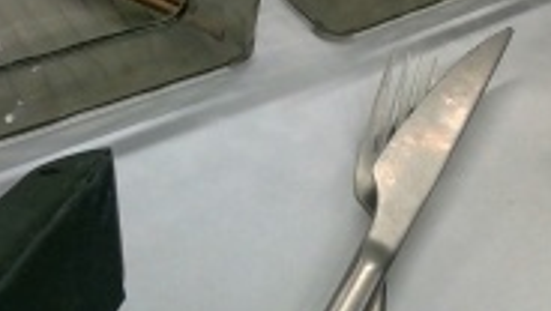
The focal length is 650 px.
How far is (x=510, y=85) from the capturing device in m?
0.274

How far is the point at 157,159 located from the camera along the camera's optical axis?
0.225 metres

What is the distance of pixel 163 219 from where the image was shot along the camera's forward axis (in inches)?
8.23

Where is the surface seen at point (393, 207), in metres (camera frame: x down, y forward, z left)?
(0.016, 0.203, -0.037)

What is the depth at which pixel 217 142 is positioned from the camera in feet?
0.767

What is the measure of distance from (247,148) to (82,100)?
0.194 feet

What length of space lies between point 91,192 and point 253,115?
0.158m

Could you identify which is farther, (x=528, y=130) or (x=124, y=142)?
(x=528, y=130)

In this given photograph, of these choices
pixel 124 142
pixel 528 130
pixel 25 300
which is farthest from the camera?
pixel 528 130

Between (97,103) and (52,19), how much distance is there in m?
0.055

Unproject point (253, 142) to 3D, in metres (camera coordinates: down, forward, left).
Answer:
(-0.005, 0.236, 0.008)

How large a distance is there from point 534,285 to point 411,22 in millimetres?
139

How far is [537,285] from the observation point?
0.207 metres

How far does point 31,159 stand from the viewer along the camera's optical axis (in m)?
0.219

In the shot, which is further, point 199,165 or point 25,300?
point 199,165

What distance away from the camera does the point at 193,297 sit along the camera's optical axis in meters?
0.192

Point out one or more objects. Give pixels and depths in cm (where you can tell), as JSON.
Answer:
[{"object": "fork", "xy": [393, 103]}, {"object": "steel knife", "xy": [423, 154], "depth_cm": 21.7}]

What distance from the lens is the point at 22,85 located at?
21.0 cm
